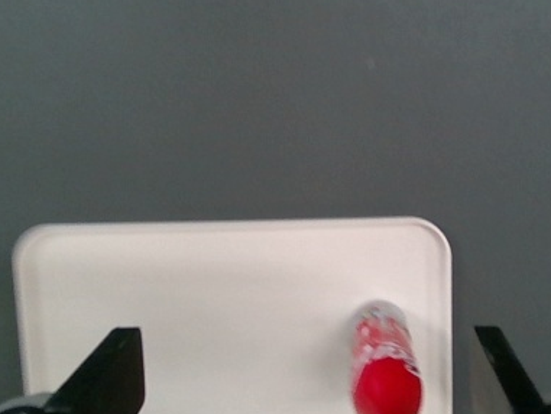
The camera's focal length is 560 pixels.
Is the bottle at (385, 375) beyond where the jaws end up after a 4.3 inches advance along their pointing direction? yes
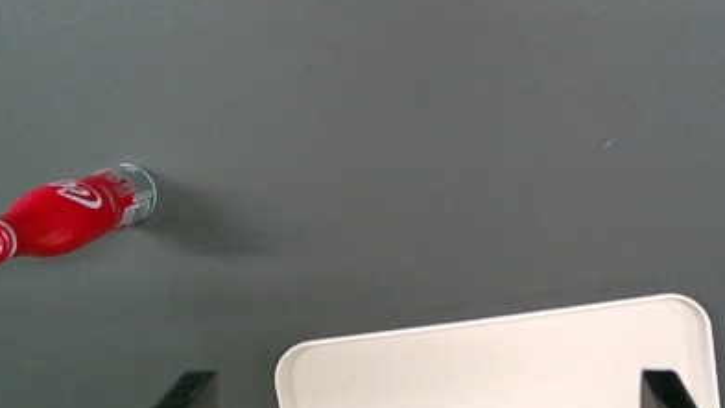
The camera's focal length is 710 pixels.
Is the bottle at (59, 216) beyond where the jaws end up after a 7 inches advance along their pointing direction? yes
